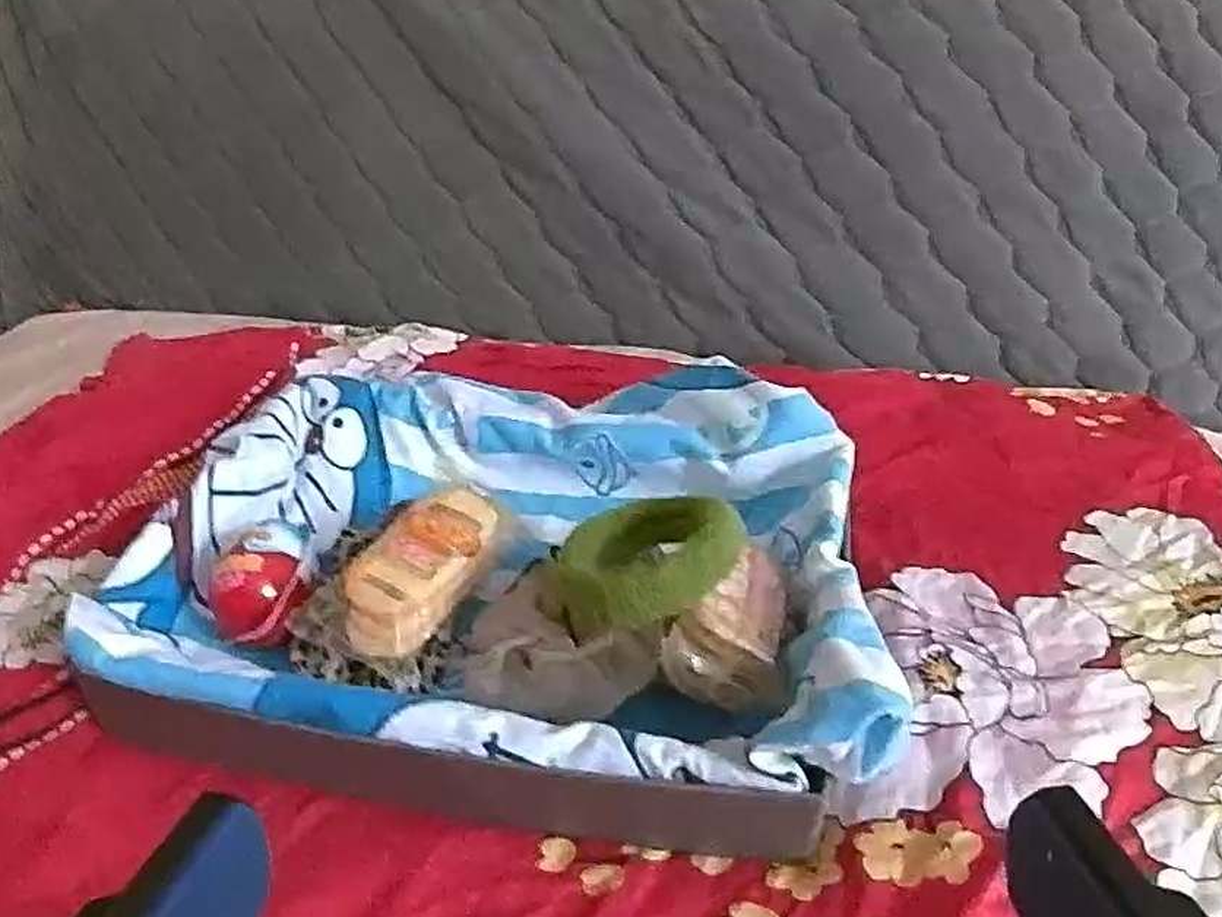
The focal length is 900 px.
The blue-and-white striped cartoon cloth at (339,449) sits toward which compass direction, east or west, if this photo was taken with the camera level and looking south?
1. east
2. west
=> 1. east
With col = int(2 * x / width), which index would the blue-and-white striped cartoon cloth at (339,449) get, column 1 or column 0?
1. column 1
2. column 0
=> 2. column 0
